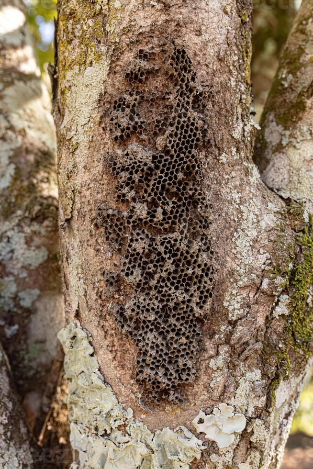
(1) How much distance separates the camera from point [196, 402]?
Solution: 33.9 cm
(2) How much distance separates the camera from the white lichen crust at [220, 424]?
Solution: 33.5 cm
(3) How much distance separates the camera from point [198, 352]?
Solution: 33.7 cm
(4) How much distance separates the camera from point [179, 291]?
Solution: 33.2 cm
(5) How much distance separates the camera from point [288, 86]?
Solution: 40.4 cm
